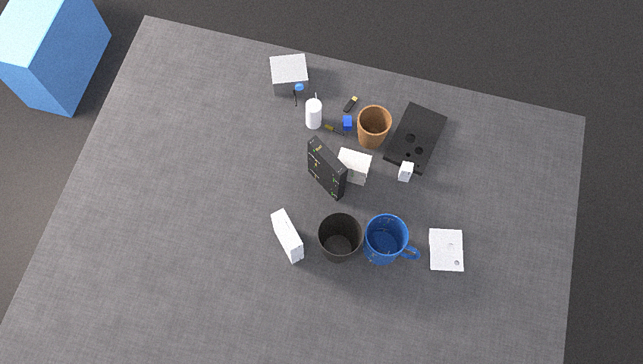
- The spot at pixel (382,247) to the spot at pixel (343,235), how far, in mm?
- 95 mm.
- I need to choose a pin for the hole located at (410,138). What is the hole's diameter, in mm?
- 26 mm.
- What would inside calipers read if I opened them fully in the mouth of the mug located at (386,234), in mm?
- 86 mm.
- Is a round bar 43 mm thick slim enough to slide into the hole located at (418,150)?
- No.
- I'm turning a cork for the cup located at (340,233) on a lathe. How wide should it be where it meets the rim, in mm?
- 90 mm.
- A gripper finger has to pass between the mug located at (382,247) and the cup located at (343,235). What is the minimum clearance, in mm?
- 8 mm.
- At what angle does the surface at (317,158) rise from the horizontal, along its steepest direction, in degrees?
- 90°.
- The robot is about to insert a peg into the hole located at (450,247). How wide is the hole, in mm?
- 18 mm.
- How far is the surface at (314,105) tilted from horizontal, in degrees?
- 0°.
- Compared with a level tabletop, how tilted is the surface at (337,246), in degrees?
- 0°.
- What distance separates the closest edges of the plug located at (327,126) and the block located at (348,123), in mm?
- 7 mm.
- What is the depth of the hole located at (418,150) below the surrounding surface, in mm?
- 14 mm.
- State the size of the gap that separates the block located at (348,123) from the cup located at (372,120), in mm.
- 18 mm.
